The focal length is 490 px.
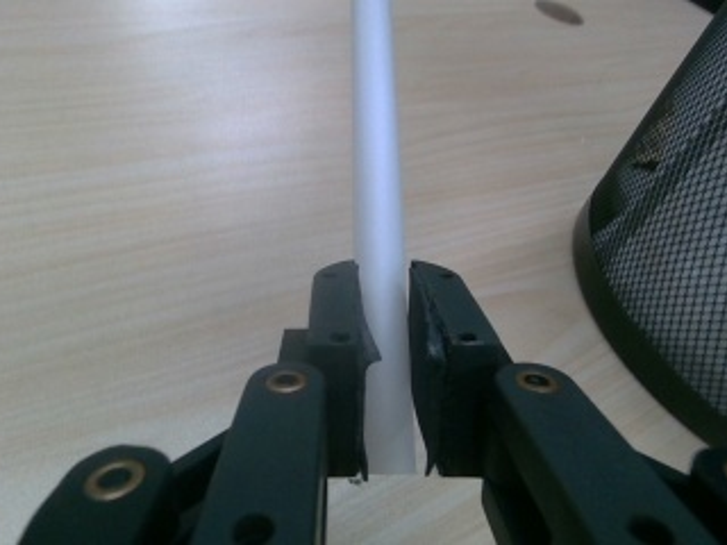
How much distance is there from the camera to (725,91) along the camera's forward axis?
0.174 m

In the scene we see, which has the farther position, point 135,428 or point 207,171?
point 207,171

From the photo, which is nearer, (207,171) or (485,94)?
(207,171)

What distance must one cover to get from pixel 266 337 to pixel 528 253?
0.136m

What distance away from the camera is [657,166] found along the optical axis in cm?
19.8

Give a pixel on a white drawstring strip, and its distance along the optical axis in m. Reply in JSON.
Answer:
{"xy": [378, 171], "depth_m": 0.109}

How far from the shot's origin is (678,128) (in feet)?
0.633

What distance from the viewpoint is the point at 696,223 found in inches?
7.21

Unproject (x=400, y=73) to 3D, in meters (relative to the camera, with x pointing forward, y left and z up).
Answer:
(0.325, -0.024, 0.131)

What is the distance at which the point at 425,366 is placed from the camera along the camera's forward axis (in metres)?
0.085

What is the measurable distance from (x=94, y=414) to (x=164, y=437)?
22 mm

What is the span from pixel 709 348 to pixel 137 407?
0.665ft

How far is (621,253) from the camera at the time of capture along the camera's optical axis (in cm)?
21.2

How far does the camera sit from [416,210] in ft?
0.793

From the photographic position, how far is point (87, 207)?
191mm

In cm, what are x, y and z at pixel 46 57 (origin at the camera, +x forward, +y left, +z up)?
(24.4, 16.5, 11.2)

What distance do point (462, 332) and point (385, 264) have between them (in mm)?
27

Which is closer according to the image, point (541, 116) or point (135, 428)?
point (135, 428)
